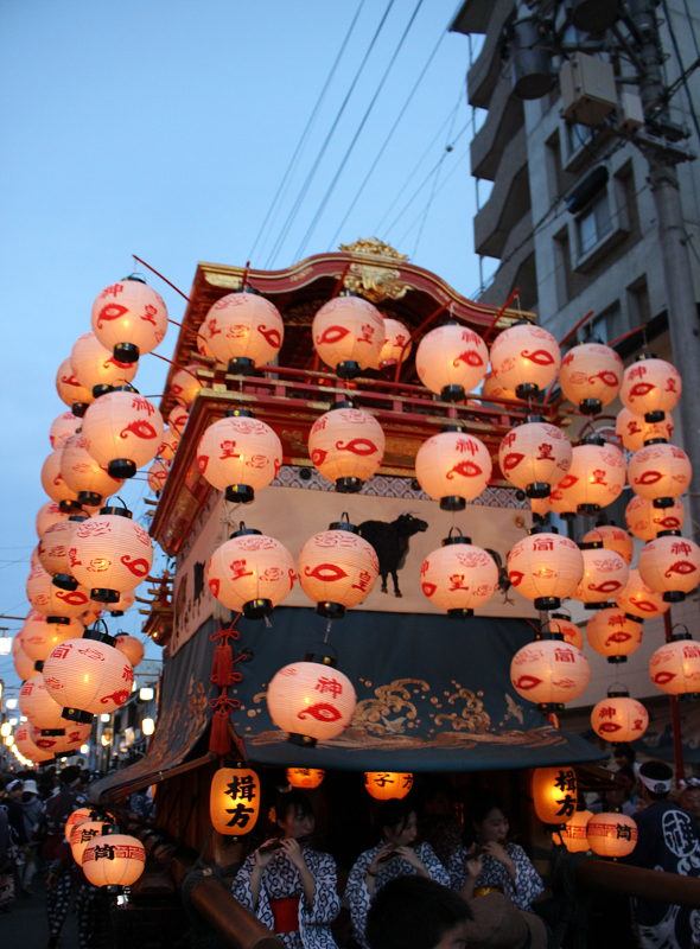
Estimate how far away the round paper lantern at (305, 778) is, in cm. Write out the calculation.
Opposite edges: (286, 776), (323, 778)
Actual size ~ 36.3 cm
Size in pixels = sqrt((323 - 286)**2 + (778 - 776)**2) = 37 px
Focal length ~ 730 px
Distance from the camera = focal length * actual size / size in pixels = 730 * 36.3 / 37 = 716.2 cm
